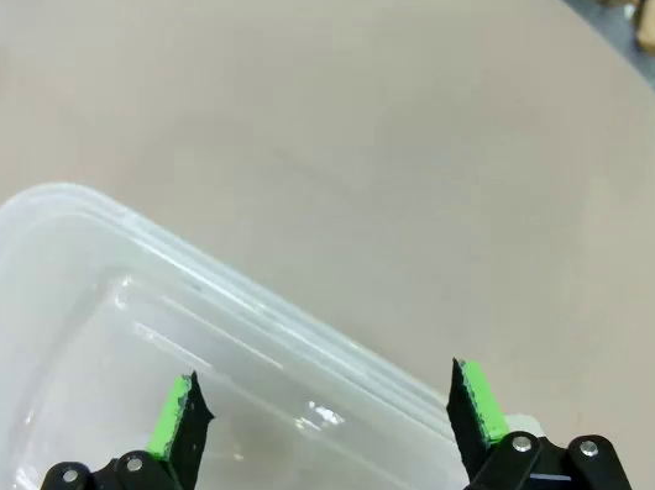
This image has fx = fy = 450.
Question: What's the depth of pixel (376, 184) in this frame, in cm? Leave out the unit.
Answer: 26.5

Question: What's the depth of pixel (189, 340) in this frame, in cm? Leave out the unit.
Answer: 23.3

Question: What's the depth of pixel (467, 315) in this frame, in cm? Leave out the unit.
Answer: 26.2

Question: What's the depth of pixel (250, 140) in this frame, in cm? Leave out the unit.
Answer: 25.8

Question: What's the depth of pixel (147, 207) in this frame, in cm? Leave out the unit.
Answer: 24.1

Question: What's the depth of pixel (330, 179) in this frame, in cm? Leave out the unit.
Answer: 26.1

